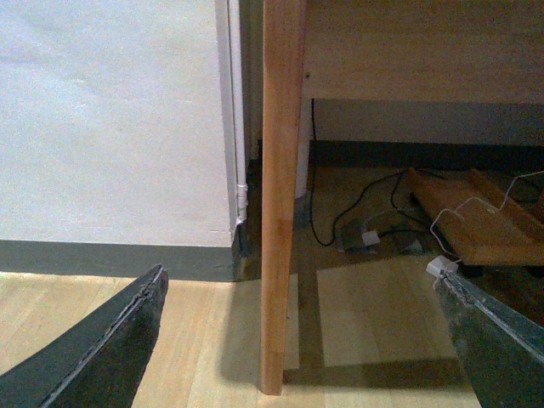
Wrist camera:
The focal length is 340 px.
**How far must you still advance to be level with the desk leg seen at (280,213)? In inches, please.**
Close to 11.2 in.

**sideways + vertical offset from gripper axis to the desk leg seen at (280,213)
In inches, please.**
The gripper should go 0.1 in to the right and 5.8 in down.

